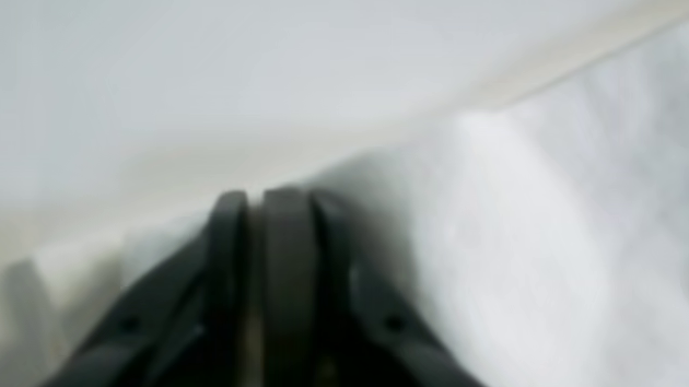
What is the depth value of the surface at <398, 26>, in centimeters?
The surface at <398, 26> appears at a camera distance of 13.5 centimeters.

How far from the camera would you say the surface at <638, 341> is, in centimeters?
In camera coordinates, the surface at <638, 341> has a depth of 13.2 centimeters.

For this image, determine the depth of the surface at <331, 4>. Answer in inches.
The distance between the lens and the surface at <331, 4> is 5.3 inches.

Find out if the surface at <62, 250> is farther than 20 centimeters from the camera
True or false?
False

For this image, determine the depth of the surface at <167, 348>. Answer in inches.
Measured from the camera, the surface at <167, 348> is 3.1 inches away.

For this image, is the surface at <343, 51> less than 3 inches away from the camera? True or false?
False

